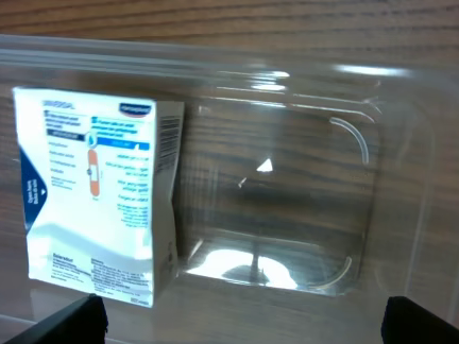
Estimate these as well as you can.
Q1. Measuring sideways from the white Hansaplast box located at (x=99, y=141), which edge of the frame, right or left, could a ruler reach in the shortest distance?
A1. left

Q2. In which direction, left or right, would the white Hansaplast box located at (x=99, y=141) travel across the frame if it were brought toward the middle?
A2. right

